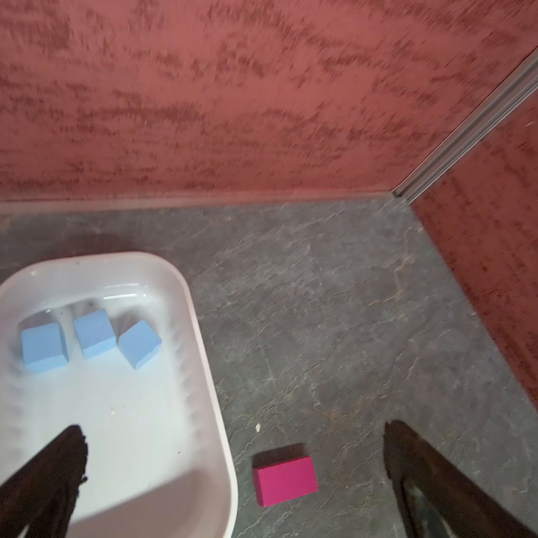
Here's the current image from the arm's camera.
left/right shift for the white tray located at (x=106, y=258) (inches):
left: 4.8
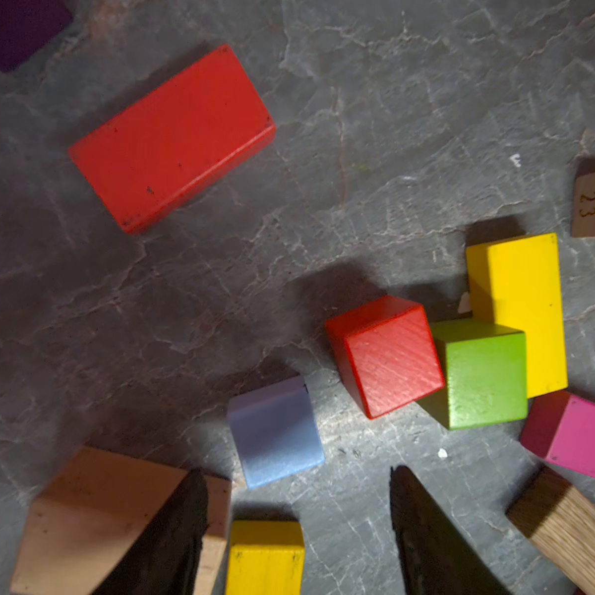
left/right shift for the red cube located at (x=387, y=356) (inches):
right: 1.2
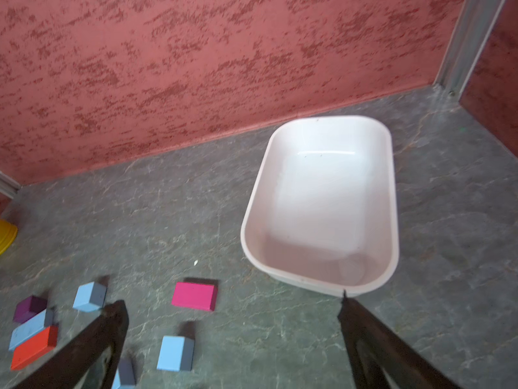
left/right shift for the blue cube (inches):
left: 2.5
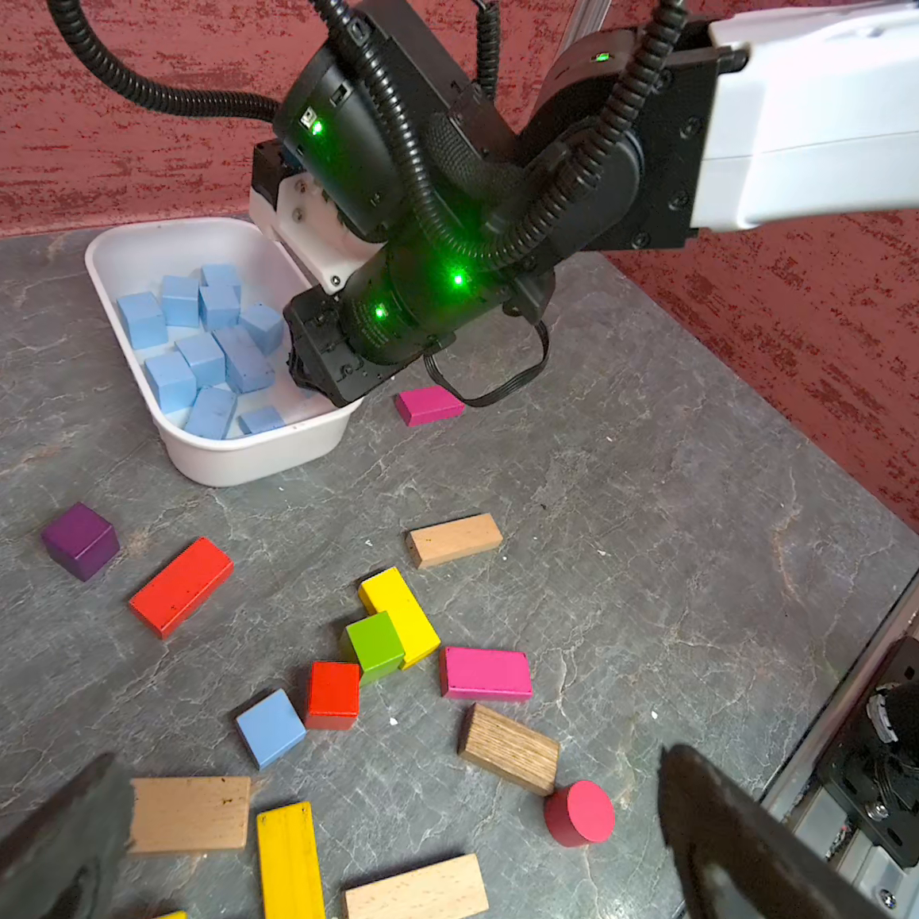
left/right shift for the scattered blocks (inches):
left: 0.3
